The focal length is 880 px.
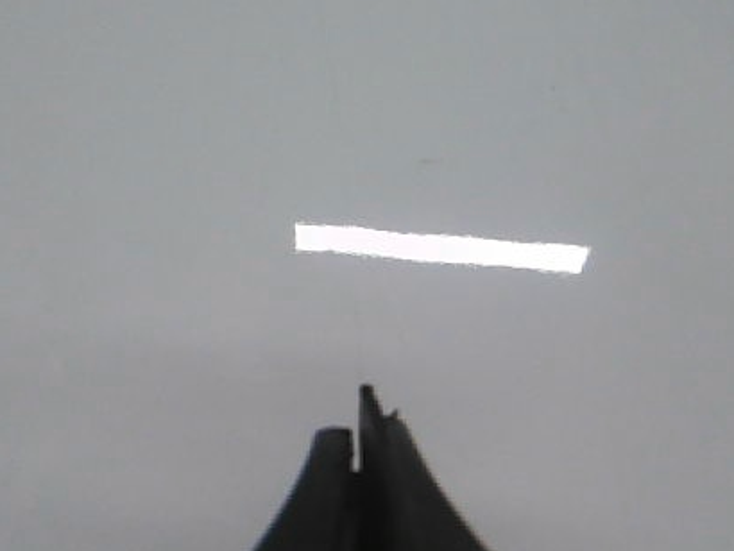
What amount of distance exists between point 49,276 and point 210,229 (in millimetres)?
61

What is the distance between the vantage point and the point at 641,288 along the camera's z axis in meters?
0.320

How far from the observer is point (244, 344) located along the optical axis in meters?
0.320

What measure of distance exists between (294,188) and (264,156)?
0.054 feet

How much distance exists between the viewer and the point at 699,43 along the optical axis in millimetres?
328

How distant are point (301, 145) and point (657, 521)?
0.600 ft

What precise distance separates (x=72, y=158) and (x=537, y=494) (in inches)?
8.16

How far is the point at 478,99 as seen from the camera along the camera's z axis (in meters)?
0.325

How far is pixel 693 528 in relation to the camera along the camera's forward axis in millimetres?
312

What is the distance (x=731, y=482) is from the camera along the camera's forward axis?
0.313 metres

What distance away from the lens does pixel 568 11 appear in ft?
1.075

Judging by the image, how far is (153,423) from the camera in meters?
0.319

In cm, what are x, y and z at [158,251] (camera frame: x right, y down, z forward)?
(-7.7, -0.9, 32.2)

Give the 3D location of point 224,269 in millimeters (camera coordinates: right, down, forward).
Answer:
(-52, -2, 322)
